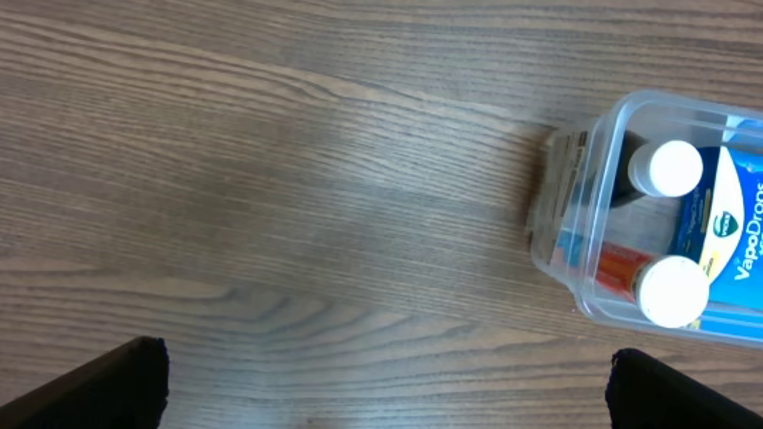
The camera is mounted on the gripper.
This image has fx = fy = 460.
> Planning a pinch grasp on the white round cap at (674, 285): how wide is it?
About 3.4 centimetres
